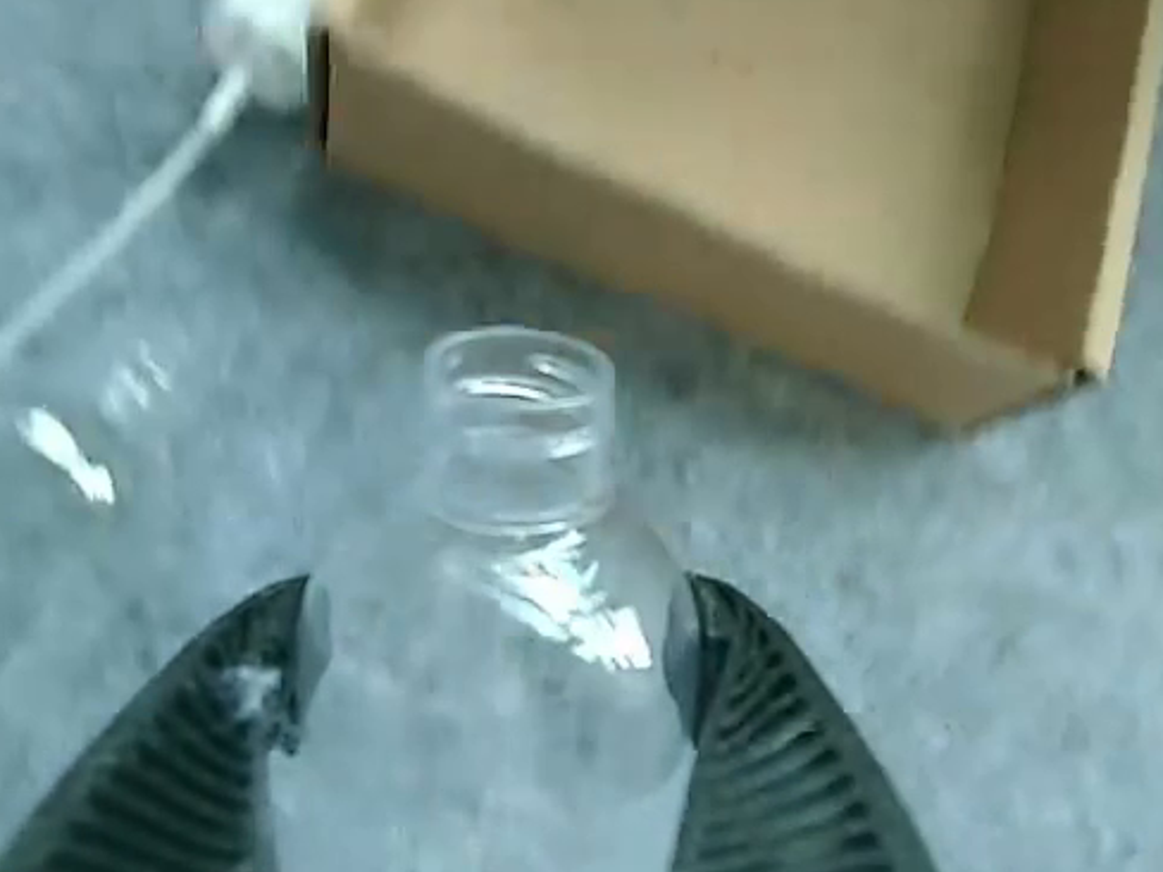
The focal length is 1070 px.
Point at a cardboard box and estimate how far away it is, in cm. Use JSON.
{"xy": [863, 151], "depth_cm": 24.5}
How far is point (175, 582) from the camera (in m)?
0.194
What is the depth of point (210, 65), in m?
0.220
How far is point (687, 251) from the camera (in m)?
0.199
